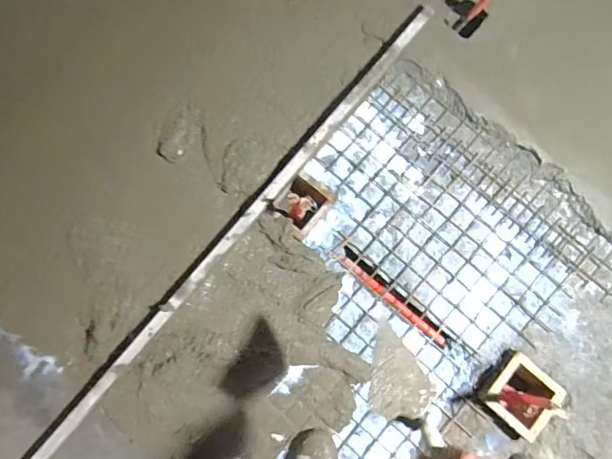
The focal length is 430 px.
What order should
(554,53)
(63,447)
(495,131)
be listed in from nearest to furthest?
(63,447) → (495,131) → (554,53)

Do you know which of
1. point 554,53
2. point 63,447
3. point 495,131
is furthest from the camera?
point 554,53

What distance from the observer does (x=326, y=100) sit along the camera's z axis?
46.51 inches

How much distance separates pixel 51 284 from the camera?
1105mm

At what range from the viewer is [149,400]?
104.3 cm

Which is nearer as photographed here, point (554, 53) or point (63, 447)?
point (63, 447)

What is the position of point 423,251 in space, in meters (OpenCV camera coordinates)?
(0.312, 0.059, 1.148)

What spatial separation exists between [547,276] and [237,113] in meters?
0.924

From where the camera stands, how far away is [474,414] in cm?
109.6

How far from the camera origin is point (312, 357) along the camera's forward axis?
3.511 feet

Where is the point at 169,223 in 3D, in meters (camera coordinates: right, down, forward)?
(-0.356, -0.016, 1.123)

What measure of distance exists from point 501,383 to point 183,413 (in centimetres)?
79.1

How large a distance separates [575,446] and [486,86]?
957mm

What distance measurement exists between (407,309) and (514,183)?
44.4cm

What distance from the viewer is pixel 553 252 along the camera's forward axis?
1.135 metres

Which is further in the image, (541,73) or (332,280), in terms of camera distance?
(541,73)

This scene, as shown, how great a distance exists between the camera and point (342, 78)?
1.189 m

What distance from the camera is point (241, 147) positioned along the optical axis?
1.139 meters

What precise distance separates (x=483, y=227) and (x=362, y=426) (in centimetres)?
60.2

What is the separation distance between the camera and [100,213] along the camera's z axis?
4.180 ft

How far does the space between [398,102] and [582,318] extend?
0.748 m

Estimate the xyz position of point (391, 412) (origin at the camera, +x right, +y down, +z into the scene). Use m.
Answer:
(0.131, 0.281, 0.660)

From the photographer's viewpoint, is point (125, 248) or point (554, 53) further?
point (554, 53)
